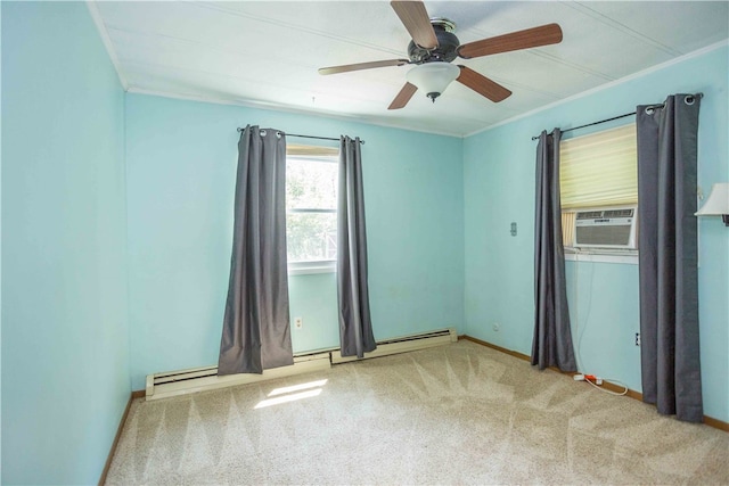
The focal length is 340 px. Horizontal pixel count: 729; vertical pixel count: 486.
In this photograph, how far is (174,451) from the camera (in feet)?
6.51

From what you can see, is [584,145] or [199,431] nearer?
[199,431]

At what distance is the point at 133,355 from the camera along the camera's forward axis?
2627mm

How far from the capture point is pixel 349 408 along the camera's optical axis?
8.09 ft

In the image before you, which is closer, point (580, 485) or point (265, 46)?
point (580, 485)

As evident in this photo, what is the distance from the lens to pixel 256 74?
2408 mm

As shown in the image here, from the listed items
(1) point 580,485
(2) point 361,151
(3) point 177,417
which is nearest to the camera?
(1) point 580,485

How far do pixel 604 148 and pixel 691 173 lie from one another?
25.7 inches

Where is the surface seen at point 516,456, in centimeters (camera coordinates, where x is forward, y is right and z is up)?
(188, 84, -118)

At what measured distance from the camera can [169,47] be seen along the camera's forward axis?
6.73 feet

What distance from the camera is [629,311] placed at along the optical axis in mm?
2561

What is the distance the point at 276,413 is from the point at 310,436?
1.33 ft

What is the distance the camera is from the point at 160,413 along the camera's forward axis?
7.88 ft

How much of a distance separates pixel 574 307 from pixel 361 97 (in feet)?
8.36

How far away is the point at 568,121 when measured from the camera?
2.92 m

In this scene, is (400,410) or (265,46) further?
(400,410)

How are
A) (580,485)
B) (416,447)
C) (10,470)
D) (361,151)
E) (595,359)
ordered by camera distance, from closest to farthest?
(10,470) < (580,485) < (416,447) < (595,359) < (361,151)

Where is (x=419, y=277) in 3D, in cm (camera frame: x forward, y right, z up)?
(380, 62, -38)

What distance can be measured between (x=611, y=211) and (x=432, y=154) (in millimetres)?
1836

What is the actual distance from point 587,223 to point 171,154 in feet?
11.2

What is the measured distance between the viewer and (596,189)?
9.05 feet

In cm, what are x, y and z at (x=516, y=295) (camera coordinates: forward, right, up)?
(344, 154, -53)

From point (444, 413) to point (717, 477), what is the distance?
1371mm
